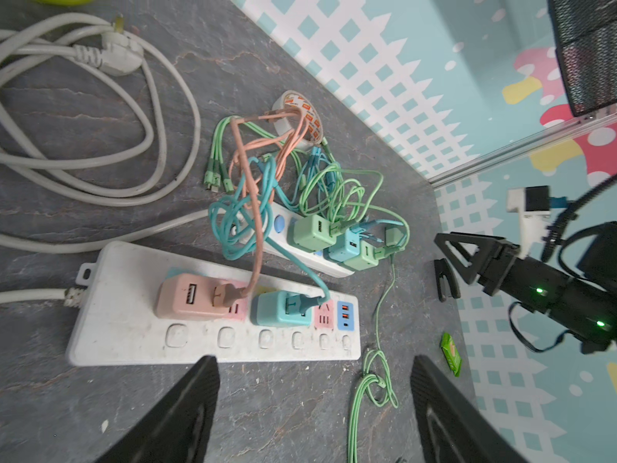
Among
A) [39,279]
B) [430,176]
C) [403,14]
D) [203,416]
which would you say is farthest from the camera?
[430,176]

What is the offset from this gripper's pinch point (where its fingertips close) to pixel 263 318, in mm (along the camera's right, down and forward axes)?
(-40, 24, 136)

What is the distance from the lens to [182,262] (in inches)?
8.71

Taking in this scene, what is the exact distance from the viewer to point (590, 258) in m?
0.299

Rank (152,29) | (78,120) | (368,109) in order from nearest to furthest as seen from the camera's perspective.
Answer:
(78,120) < (152,29) < (368,109)

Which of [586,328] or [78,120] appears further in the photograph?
[586,328]

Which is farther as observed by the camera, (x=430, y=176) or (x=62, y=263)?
(x=430, y=176)

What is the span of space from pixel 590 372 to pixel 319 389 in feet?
2.193

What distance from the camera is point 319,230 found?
287 millimetres

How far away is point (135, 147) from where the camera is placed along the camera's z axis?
0.757 ft

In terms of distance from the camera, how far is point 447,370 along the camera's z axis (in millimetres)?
587

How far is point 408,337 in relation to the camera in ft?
1.643

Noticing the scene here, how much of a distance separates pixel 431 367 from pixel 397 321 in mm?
442

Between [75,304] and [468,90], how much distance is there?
0.772 metres

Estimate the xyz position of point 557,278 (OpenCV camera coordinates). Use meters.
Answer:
(0.311, 0.055, 0.320)

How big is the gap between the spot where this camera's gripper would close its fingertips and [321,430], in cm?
27.3

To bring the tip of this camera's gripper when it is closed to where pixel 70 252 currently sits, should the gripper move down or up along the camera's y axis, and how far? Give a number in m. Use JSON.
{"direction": "up", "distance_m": 0.033}

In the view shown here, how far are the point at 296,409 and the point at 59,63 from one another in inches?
15.05

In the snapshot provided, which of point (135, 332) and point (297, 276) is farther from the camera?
point (297, 276)

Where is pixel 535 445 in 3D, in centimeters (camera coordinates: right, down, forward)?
(52.5, 46.2, 60.4)

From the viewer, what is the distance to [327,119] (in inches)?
19.70

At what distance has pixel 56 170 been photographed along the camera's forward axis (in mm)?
193

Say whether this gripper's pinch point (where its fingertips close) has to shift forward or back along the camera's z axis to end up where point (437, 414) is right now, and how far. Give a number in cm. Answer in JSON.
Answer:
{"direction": "back", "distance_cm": 2.0}

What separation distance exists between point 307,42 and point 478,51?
1.161 ft

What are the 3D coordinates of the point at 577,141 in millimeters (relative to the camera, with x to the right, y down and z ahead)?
(733, -229, 689)

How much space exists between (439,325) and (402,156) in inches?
18.49

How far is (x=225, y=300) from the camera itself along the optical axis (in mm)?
173
